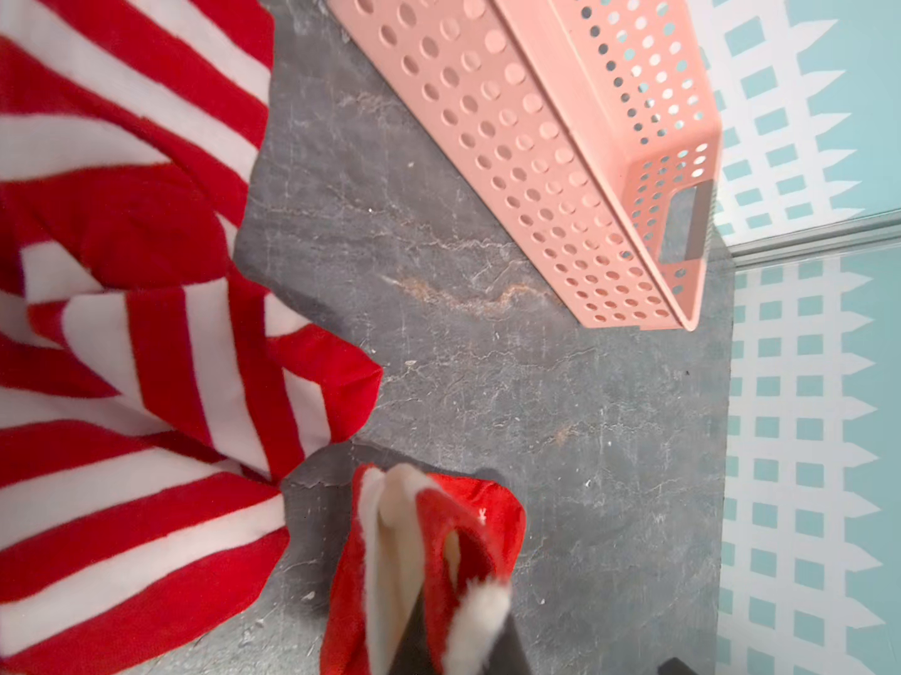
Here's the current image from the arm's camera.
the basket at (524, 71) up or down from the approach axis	up
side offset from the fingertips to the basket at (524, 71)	3 cm to the right
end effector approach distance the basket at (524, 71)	16 cm
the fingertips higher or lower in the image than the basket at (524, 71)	lower
